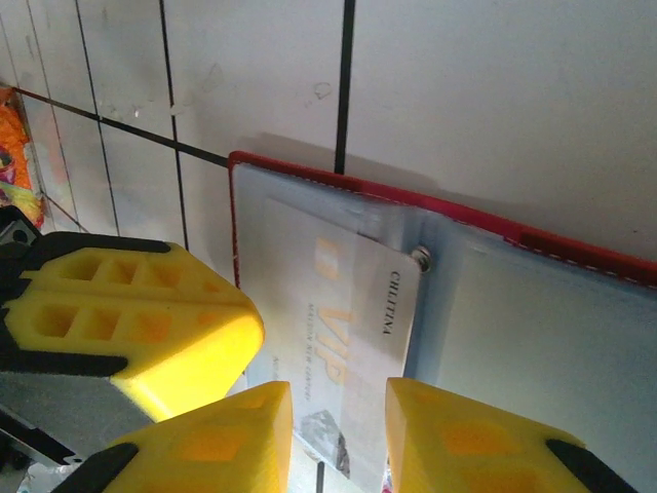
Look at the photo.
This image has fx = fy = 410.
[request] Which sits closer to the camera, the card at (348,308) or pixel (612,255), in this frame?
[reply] pixel (612,255)
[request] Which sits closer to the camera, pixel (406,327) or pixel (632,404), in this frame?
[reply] pixel (632,404)
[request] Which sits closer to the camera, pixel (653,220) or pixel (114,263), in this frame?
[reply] pixel (653,220)
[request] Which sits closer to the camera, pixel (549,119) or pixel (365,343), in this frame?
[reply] pixel (549,119)
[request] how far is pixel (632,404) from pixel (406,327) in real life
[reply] 2 inches
